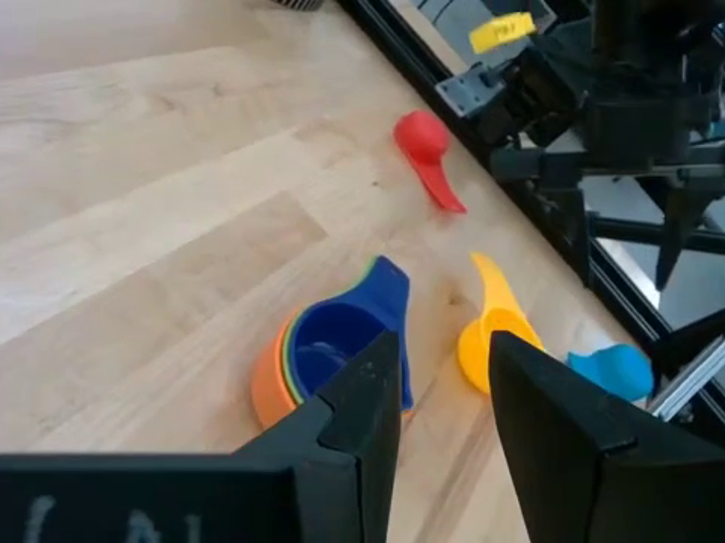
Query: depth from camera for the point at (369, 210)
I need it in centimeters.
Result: 43.9 cm
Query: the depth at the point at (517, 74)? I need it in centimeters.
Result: 53.9 cm
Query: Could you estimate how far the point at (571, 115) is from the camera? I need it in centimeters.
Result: 52.4 cm
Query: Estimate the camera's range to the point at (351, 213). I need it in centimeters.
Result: 42.2 cm
